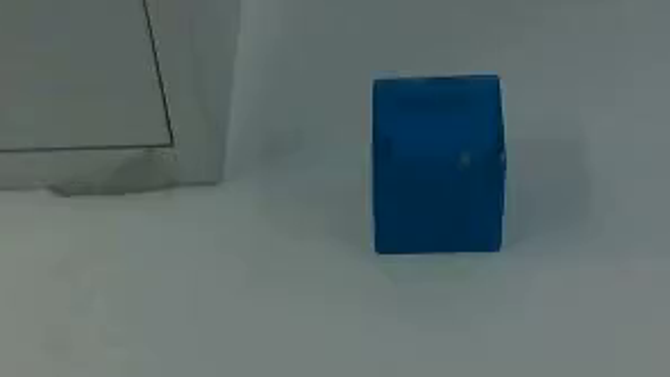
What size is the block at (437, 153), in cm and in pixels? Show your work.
Actual span: about 6.8 cm
Edge pixels: (436, 77), (440, 254)
Apparent span = sqrt((440 - 436)^2 + (254 - 77)^2) = 177 px
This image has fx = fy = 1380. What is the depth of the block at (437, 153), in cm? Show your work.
Distance = focal length * actual span / apparent span = 1380 * 6.8 / 177 = 53.0 cm
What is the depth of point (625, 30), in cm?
62.8
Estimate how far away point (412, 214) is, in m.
0.530
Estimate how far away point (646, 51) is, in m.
0.618
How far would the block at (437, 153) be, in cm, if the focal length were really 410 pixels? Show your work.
Distance = focal length * actual span / apparent span = 410 * 6.8 / 177 = 15.8 cm
